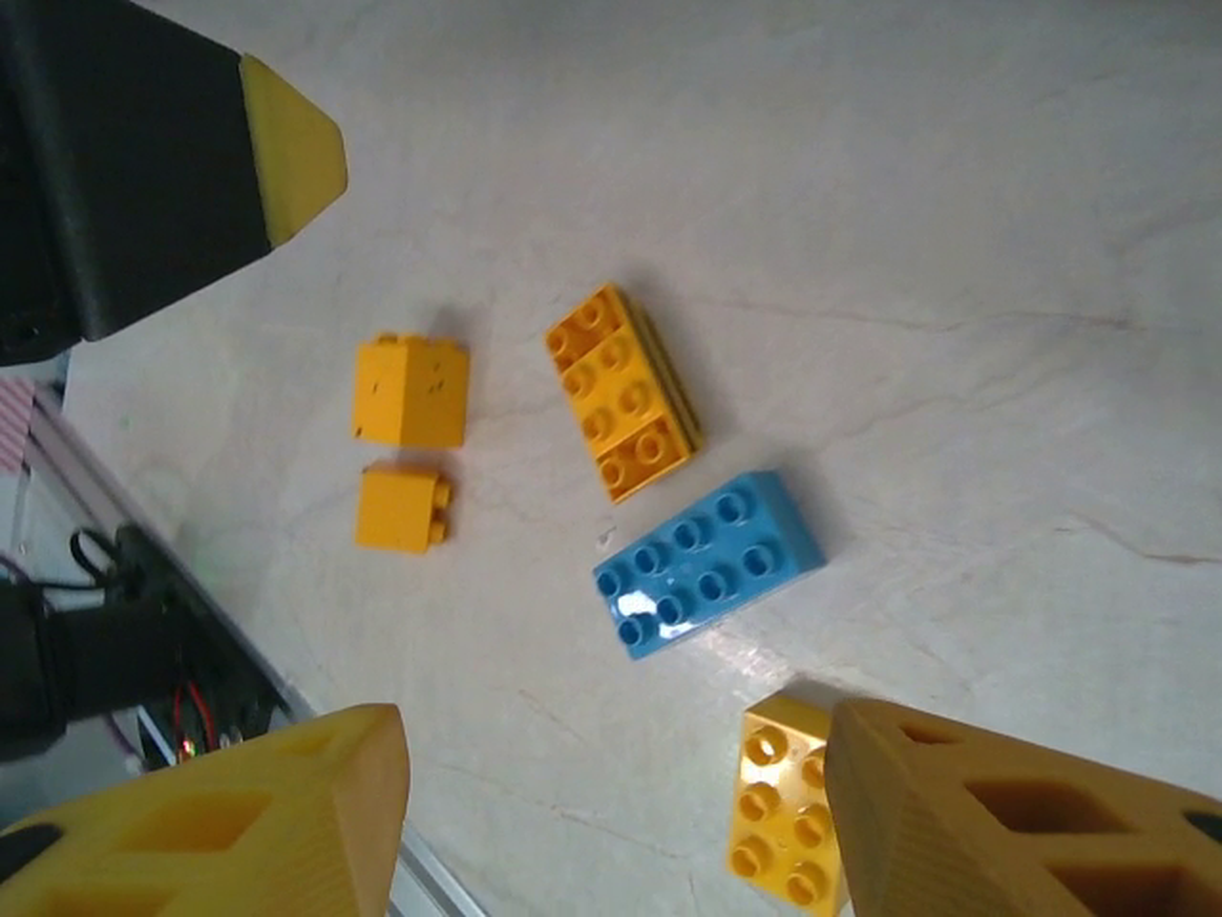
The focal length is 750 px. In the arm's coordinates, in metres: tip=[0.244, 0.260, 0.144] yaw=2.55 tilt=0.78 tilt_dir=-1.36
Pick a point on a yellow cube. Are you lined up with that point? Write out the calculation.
Yellow cube: pixel (411, 392)
Where the gripper would land if lowered straight down: (902, 611)
Gap right in the image ≈ -0.165 m
Gap up in the image ≈ 0.072 m
Image right, in the arm's axes = (cos(yaw), sin(yaw)) = (cos(2.55), sin(2.55)) = (-0.830, 0.558)
Image up, in the arm's axes = (-sin(yaw), cos(yaw)) = (-0.558, -0.830)
Move = gap right × image right + gap up × image up = -0.165 × (-0.830, 0.558) + 0.072 × (-0.558, -0.830) = (0.097, -0.152) m
New position = tip + move = (0.244, 0.260) + (0.097, -0.152) = (0.341, 0.108) m
Distance to move = √(0.097² + (-0.152)²) = 0.180 m
Lined up (within 0.02 m)? 0.180 ≥ 0.02, so no
